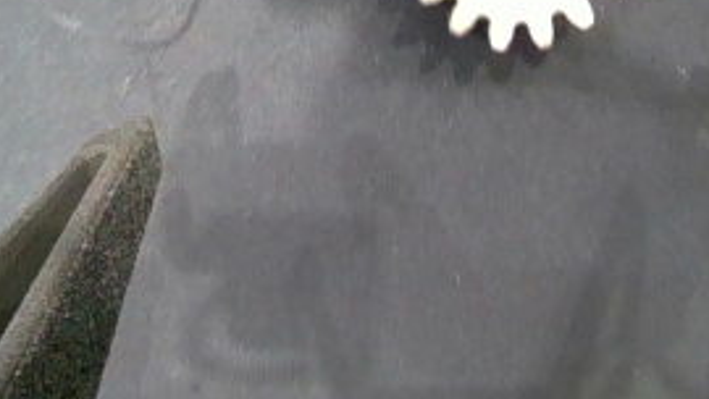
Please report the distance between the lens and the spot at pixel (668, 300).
19.8 cm.
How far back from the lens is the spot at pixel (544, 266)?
19.7 cm.
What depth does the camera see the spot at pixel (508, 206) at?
19.3 cm.
